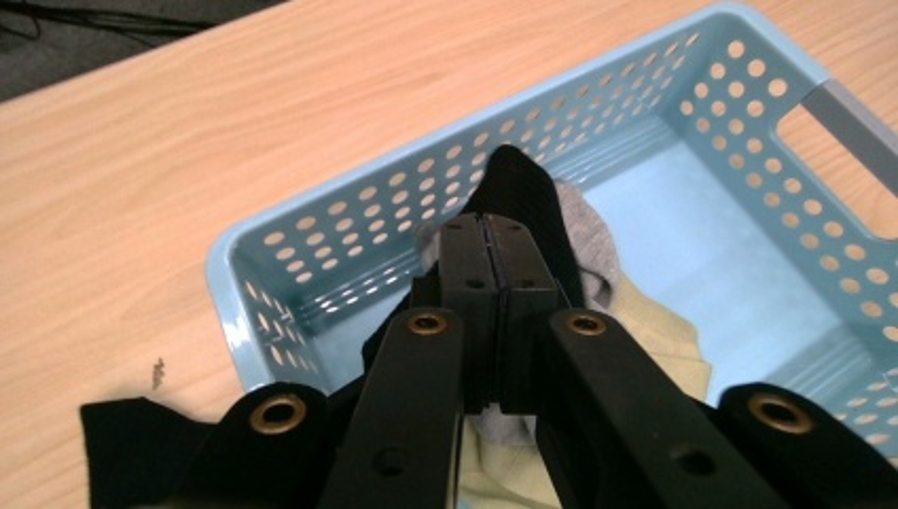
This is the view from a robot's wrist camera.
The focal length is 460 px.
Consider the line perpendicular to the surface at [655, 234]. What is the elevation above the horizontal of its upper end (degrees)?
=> Roughly 89°
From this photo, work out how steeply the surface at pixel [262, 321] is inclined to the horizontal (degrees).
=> Roughly 86°
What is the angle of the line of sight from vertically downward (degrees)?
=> Roughly 21°
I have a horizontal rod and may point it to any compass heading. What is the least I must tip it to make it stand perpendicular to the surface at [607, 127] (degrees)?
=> Roughly 5°
